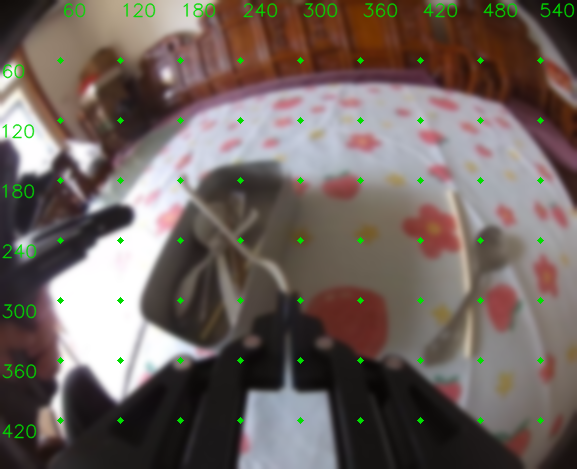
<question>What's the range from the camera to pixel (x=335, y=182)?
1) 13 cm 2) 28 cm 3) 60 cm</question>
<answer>2</answer>
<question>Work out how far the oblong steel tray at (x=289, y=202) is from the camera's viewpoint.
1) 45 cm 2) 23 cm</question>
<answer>2</answer>
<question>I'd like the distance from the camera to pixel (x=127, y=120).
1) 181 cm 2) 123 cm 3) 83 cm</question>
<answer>2</answer>
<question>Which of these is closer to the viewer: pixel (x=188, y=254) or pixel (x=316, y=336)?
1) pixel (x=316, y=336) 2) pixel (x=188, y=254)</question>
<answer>1</answer>
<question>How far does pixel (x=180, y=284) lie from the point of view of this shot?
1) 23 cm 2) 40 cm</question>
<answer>1</answer>
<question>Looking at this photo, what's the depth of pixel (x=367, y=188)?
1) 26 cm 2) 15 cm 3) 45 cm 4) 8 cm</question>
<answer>1</answer>
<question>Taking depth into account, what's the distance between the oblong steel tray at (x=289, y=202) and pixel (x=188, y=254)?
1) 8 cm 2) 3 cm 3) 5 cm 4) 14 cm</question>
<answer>4</answer>
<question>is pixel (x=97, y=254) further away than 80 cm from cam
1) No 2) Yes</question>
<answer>1</answer>
